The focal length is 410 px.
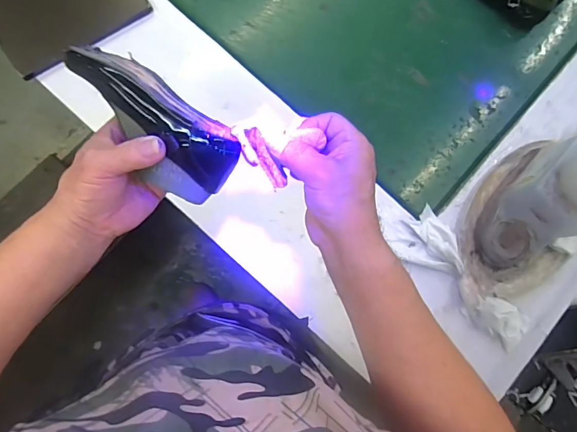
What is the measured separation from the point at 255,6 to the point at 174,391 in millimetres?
710

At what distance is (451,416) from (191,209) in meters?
0.461

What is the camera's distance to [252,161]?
0.370 m

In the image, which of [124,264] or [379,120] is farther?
[124,264]

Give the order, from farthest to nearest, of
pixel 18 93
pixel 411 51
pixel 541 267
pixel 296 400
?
1. pixel 18 93
2. pixel 411 51
3. pixel 541 267
4. pixel 296 400

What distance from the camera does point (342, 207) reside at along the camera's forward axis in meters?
0.322

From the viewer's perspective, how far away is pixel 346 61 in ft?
2.451

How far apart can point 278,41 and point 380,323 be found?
588 mm

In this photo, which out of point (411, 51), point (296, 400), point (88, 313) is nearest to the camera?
point (296, 400)

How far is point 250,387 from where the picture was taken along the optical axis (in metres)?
0.315

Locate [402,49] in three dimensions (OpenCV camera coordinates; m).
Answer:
(0.214, -0.313, 0.750)

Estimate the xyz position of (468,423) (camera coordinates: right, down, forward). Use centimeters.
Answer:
(14.5, 16.6, 32.9)

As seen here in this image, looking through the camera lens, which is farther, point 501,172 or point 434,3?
point 434,3

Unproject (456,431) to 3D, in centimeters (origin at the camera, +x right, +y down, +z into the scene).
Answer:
(13.4, 17.0, 32.5)

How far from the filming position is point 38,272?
35.6 centimetres

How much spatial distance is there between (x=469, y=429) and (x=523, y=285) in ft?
1.242

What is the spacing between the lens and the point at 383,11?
2.443 ft

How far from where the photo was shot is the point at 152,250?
140.0 cm

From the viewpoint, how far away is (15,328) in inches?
13.93

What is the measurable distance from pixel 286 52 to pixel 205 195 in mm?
466

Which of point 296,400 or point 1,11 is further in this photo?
point 1,11

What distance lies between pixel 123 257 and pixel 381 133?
0.995 m

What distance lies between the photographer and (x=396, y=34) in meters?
0.747
